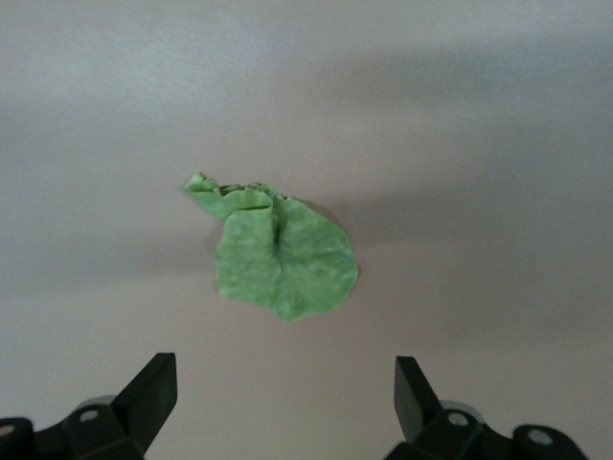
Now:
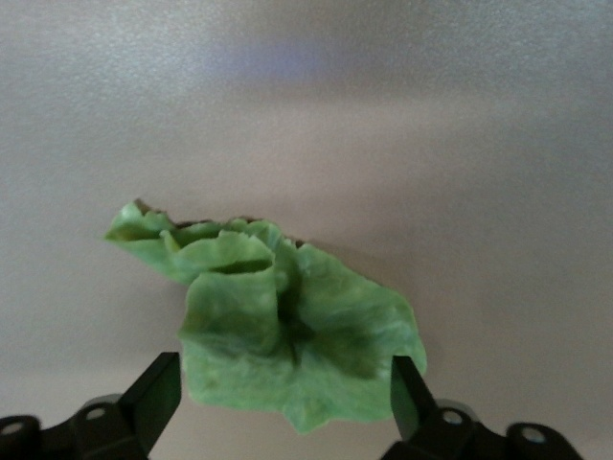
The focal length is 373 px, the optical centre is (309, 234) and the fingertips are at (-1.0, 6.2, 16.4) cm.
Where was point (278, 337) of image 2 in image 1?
[272, 251]
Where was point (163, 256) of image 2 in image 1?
[213, 201]
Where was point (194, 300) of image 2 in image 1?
[228, 228]
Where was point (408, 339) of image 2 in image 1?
[346, 257]
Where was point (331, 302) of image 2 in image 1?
[302, 230]
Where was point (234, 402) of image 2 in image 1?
[245, 296]
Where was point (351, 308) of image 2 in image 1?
[314, 234]
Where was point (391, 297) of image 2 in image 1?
[336, 230]
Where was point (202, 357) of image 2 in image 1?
[227, 269]
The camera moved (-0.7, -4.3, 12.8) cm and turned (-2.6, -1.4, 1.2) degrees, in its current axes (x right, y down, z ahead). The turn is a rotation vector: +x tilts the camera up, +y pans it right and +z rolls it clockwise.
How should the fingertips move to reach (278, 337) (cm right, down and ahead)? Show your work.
Same point in image 1: (272, 251)
Lens distortion: small
Corrected for the turn = (272, 251) rotated by (2.6, 1.4, -1.2) degrees = (281, 235)
Parallax in y = 235 - 337 = -102 px
Pixels from centre = 235 - 234 = 1 px
Depth = (focal length · move down - pixels from centre · move ahead) / parallax = (373 · (-4.3) - 1 · 12.8) / (-102) = (-1603.9 - 12.8) / (-102) = -1616.7 / (-102) = 15.8 cm
Right of the camera = (x - centre x) · depth / focal length = (278 - 309) · 15.8 / 373 = -1.3 cm
Down from the camera = (y - centre y) · depth / focal length = (337 - 234) · 15.8 / 373 = 4.4 cm
From the fingertips = (right, down, depth) - fingertips = (-1.3, 4.4, 15.8) - (-1.0, 6.2, 16.4) = (-0.3, -1.8, -0.6) cm
Would closing now pinch that exact spot? no
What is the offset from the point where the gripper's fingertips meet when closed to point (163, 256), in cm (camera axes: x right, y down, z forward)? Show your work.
Same point in image 1: (213, 201)
Lens distortion: small
Corrected for the turn = (213, 201) rotated by (2.6, 1.4, -1.2) degrees = (221, 186)
Parallax in y = 186 - 256 = -70 px
Pixels from centre = 186 - 234 = -48 px
Depth = (focal length · move down - pixels from centre · move ahead) / parallax = (373 · (-4.3) - (-48) · 12.8) / (-70) = (-1603.9 - (-614.4)) / (-70) = -989.5 / (-70) = 14.1 cm
Right of the camera = (x - centre x) · depth / focal length = (163 - 309) · 14.1 / 373 = -5.5 cm
Down from the camera = (y - centre y) · depth / focal length = (256 - 234) · 14.1 / 373 = 0.8 cm
From the fingertips = (right, down, depth) - fingertips = (-5.5, 0.8, 14.1) - (-1.0, 6.2, 16.4) = (-4.5, -5.4, -2.3) cm
Would closing now pinch that exact spot? no
